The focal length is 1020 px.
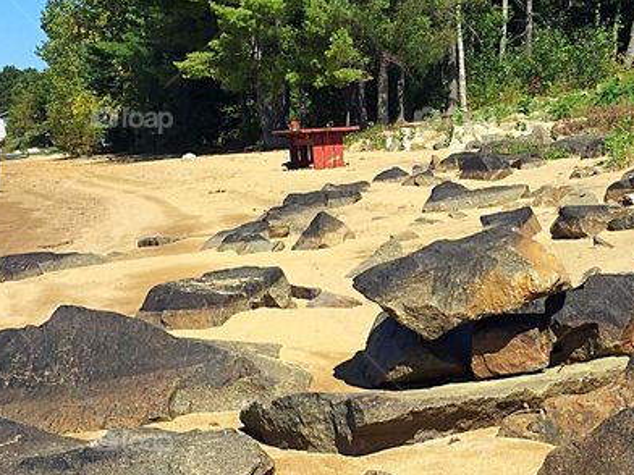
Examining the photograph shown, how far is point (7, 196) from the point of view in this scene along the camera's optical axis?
25.9 metres

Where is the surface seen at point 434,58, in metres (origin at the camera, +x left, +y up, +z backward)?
(-3.09, 4.70, -26.46)

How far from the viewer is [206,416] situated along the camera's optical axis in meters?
5.68

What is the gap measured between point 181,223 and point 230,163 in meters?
10.0

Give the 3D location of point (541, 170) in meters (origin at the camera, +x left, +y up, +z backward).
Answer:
(-3.21, 0.96, -14.31)

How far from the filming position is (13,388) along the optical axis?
5.88 metres

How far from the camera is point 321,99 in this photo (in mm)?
32304

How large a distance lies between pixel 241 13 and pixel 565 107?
360 inches

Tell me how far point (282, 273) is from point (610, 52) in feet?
75.6

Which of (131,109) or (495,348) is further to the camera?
(131,109)

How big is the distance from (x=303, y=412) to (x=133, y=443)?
0.82 m

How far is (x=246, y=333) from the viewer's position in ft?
23.7

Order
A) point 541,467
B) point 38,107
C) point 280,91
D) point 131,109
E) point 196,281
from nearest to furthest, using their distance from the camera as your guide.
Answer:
point 541,467 → point 196,281 → point 280,91 → point 131,109 → point 38,107

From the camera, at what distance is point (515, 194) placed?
11.9m

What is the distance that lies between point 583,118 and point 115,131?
88.8 feet

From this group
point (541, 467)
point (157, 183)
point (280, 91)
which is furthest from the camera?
point (280, 91)

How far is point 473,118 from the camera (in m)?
22.3

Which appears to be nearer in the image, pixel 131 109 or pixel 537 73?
pixel 537 73

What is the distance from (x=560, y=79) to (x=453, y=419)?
23160 millimetres

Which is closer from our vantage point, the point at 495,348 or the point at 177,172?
the point at 495,348

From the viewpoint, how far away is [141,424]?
5.63 metres

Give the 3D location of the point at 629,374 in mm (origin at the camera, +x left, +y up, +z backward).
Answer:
(-1432, -627, -4547)

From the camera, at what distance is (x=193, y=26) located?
3086cm
